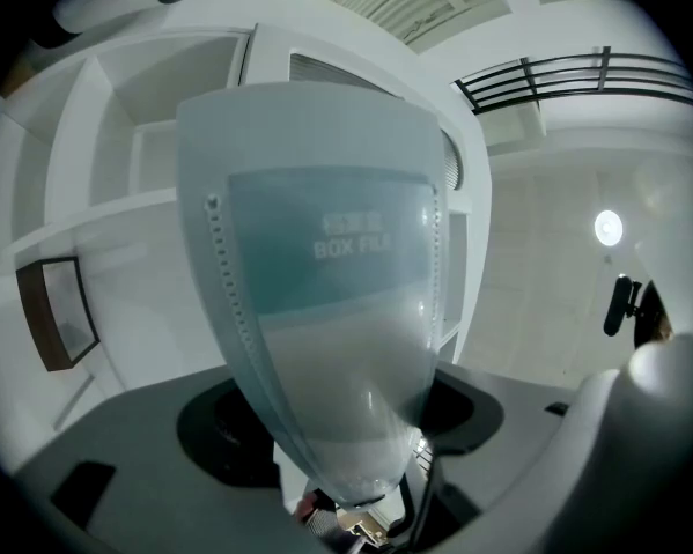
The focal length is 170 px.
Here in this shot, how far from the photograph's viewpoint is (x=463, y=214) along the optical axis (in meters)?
0.505

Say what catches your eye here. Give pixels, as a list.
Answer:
- box file [325,317]

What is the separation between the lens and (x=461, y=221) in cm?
51.9

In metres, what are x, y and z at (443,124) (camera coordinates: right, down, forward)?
(0.274, -0.427, 0.357)

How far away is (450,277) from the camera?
0.583 metres

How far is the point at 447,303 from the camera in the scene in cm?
60.6

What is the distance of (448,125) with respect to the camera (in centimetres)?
37.2

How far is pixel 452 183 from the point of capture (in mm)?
410

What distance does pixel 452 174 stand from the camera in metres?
0.408

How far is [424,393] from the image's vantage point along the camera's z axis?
77 millimetres

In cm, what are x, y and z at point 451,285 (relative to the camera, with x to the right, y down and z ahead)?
(38.4, 3.1, 58.4)
